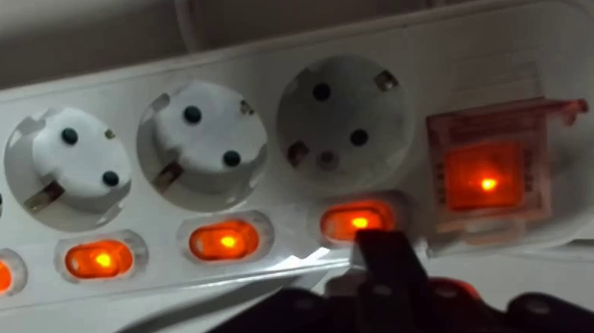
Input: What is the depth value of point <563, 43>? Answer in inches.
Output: I'd estimate 6.0 inches.
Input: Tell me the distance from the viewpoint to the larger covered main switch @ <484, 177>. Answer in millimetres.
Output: Approximately 166 millimetres.
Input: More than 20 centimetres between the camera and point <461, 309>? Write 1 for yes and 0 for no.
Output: 0
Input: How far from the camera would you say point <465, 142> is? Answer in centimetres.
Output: I'd estimate 16.3 centimetres.
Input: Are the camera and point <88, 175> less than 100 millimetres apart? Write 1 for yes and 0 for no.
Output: 0
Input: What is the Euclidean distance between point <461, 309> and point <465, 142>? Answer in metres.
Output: That's roughly 0.058 metres.
